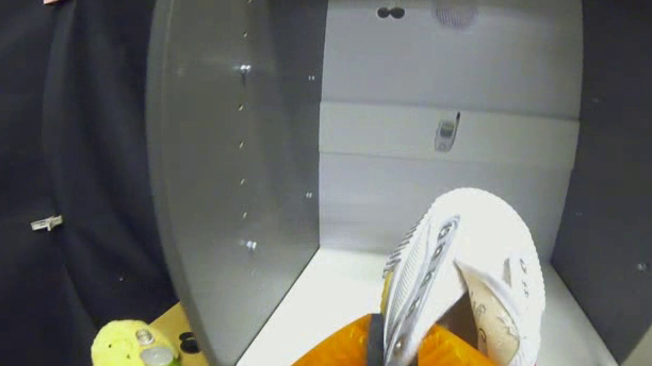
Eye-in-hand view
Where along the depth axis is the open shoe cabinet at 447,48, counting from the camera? 383 mm.
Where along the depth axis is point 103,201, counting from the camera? 681 mm.
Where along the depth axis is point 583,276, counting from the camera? 311 mm.
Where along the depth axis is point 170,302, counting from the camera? 738 mm.
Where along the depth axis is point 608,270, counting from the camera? 257 mm.
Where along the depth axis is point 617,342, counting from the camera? 206 mm.
